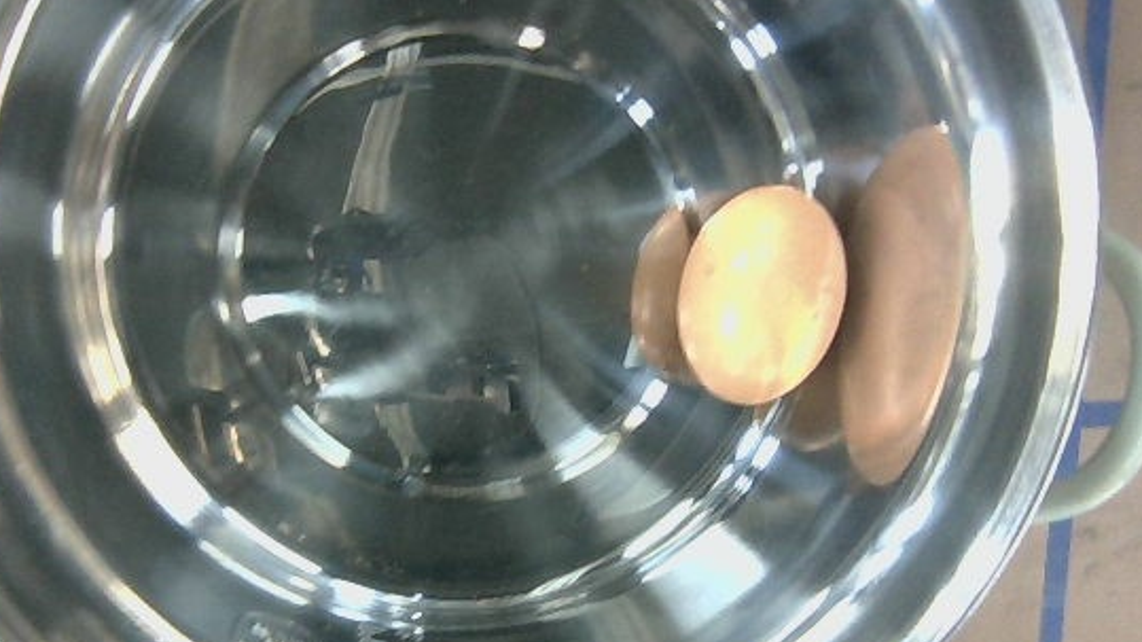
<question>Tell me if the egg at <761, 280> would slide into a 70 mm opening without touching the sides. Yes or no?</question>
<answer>yes</answer>
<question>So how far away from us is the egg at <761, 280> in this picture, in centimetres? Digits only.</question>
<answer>24.0</answer>
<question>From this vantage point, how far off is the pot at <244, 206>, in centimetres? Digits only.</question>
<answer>26.8</answer>
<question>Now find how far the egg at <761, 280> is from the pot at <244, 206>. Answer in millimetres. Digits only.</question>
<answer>139</answer>
